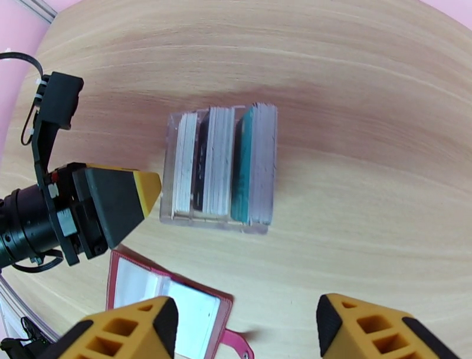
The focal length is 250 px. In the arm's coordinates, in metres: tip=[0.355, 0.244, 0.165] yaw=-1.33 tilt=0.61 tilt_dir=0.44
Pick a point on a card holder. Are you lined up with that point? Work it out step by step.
Card holder: pixel (202, 329)
Spot straight below the gripper: (267, 252)
Gap right in the picture: about -0.072 m
Gap up in the picture: about -0.092 m
Picture right, in the arm's axes = (cos(yaw), sin(yaw)) = (cos(-1.33), sin(-1.33)) = (0.238, -0.971)
Picture up, in the arm's axes = (-sin(yaw), cos(yaw)) = (0.971, 0.238)
Move = gap right * picture right + gap up * picture up = -0.072 * (0.238, -0.971) + (-0.092) * (0.971, 0.238) = (-0.106, 0.048) m
Goal = tip + move = (0.355, 0.244) + (-0.106, 0.048) = (0.249, 0.292) m
Distance to move = sqrt((-0.106)^2 + 0.048^2) = 0.116 m
Lined up (within 0.02 m)? 0.116 >= 0.02, so no
